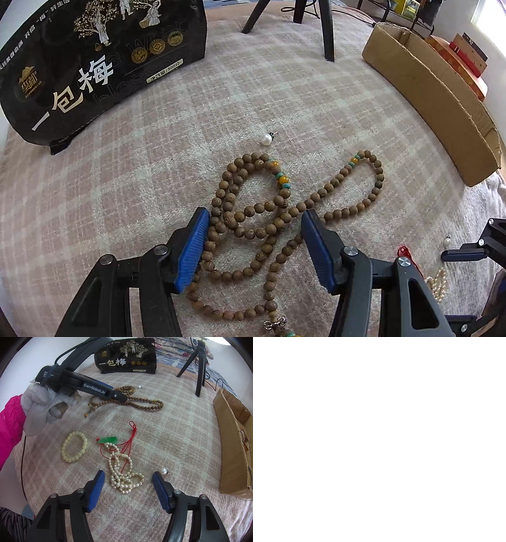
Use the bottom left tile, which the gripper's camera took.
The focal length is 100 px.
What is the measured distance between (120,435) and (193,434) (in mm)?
126

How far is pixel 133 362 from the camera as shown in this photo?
249 mm

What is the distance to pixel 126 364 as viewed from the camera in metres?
0.26

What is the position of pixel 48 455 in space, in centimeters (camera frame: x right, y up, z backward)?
(-16.6, -1.9, -15.5)

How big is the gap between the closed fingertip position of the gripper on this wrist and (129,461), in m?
0.02

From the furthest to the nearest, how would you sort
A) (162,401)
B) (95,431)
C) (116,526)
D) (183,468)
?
(162,401), (95,431), (183,468), (116,526)

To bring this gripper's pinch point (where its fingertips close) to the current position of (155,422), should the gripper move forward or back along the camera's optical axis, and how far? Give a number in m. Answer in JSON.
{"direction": "forward", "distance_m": 0.029}

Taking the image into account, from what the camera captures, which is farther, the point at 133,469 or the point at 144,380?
the point at 144,380

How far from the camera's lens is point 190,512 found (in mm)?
86

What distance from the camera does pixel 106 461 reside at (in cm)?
13.6

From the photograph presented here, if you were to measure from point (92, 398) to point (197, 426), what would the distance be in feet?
0.80

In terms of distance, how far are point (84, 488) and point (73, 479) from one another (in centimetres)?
6.4

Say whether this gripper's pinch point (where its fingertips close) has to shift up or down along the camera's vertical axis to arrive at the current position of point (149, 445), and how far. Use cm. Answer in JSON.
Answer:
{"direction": "up", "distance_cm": 3.8}

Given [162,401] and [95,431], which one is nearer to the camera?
[95,431]

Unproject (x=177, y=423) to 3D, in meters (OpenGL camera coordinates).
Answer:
(0.091, 0.042, -0.154)

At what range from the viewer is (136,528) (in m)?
0.09

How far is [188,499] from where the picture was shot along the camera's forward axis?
0.208 ft

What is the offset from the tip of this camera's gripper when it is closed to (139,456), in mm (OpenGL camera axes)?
(16, 23, -5)

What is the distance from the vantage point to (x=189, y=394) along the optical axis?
0.654 ft

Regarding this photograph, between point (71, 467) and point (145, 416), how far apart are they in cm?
15.6

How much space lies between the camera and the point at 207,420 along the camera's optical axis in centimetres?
15.2

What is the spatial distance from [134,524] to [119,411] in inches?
7.47

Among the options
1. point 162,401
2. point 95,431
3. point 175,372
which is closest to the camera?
point 95,431

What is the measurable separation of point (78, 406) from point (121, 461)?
18.4 centimetres

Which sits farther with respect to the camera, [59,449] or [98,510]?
[59,449]

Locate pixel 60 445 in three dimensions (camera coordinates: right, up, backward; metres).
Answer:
(-0.132, 0.002, -0.161)

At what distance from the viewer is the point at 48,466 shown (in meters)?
0.14
